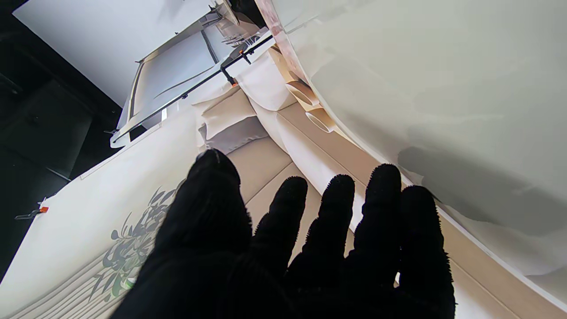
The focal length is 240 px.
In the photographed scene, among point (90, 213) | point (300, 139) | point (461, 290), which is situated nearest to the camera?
point (461, 290)

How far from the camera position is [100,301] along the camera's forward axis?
55.8 centimetres

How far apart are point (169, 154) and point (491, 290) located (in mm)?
884

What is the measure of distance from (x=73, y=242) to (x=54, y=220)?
23.9 centimetres

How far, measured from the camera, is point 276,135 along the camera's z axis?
63.2 cm

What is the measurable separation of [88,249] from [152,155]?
0.347 m

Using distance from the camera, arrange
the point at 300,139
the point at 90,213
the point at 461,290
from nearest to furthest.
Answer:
the point at 461,290 → the point at 300,139 → the point at 90,213

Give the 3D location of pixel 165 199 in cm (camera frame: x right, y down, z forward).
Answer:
(-35.5, 10.4, 70.5)

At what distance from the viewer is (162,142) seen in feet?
2.998

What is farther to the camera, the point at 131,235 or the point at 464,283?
the point at 131,235

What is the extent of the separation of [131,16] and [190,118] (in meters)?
2.023

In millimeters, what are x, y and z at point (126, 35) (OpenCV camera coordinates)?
(-1561, -1242, 2332)

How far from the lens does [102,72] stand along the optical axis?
2.636 m

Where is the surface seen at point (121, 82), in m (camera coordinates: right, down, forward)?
(-1.877, -0.920, 2.722)

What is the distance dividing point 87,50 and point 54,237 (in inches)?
98.37

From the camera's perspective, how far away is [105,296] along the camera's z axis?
563 millimetres

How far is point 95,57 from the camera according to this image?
8.231ft

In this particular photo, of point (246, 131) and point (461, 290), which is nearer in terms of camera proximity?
point (461, 290)

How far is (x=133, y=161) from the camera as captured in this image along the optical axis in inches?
35.83

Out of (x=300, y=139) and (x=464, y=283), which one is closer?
(x=464, y=283)

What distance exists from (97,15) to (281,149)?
8.890 feet

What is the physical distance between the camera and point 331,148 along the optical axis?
541 mm

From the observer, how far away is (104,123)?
3009 millimetres
